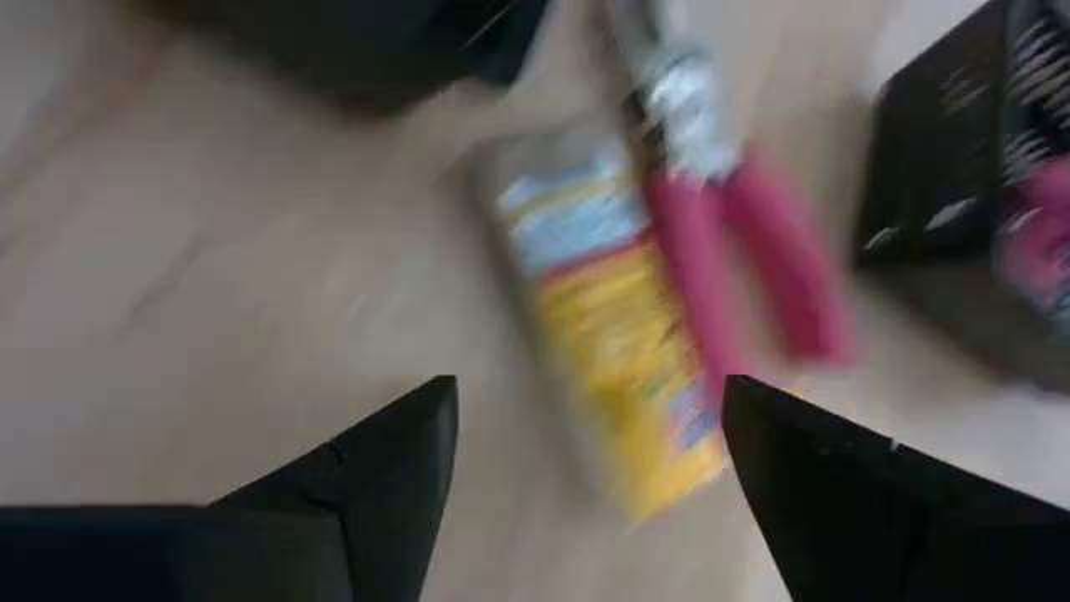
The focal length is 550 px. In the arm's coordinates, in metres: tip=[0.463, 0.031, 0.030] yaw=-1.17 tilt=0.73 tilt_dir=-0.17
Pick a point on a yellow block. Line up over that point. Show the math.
Yellow block: at (611, 326)
Spot straight below the gripper: (532, 402)
Error right in the image ≈ 0.011 m
Error up in the image ≈ 0.017 m
Image right, in the arm's axes = (cos(yaw), sin(yaw)) = (cos(-1.17), sin(-1.17)) = (0.390, -0.921)
Image up, in the arm's axes = (-sin(yaw), cos(yaw)) = (0.921, 0.390)
Move = error right · image right + error up · image up = 0.011 · (0.390, -0.921) + 0.017 · (0.921, 0.390) = (0.020, -0.004) m
Target = tip + move = (0.463, 0.031) + (0.020, -0.004) = (0.483, 0.027) m
Length of the move = √(0.020² + (-0.004)²) = 0.02040 m
Already lined up (within 0.02 m)? 0.02040 ≥ 0.02, so no
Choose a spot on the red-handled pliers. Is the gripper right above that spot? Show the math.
Red-handled pliers: at (783, 251)
Spot straight below the gripper: (532, 402)
Error right in the image ≈ 0.076 m
Error up in the image ≈ 0.046 m
Image right, in the arm's axes = (cos(yaw), sin(yaw)) = (cos(-1.17), sin(-1.17)) = (0.390, -0.921)
Image up, in the arm's axes = (-sin(yaw), cos(yaw)) = (0.921, 0.390)
Move = error right · image right + error up · image up = 0.076 · (0.390, -0.921) + 0.046 · (0.921, 0.390) = (0.072, -0.052) m
Target = tip + move = (0.463, 0.031) + (0.072, -0.052) = (0.535, -0.021) m
Length of the move = √(0.072² + (-0.052)²) = 0.089 m
Lined up (within 0.02 m)? 0.089 ≥ 0.02, so no
